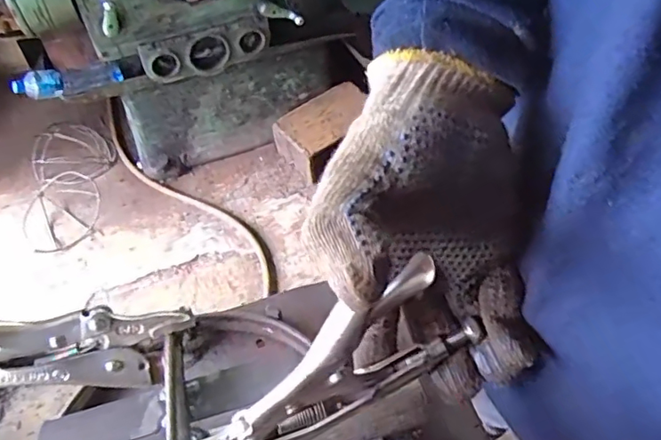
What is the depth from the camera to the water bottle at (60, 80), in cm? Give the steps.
Edges: (10, 89), (124, 77)
Physical size parallel to the image plane ≈ 30.5 cm
Apparent size = √((124 − 10)² + (89 − 77)²) = 115 px
Focal length ≈ 540 px
Distance = focal length × physical size / apparent size = 540 × 30.5 / 115 = 143.2 cm
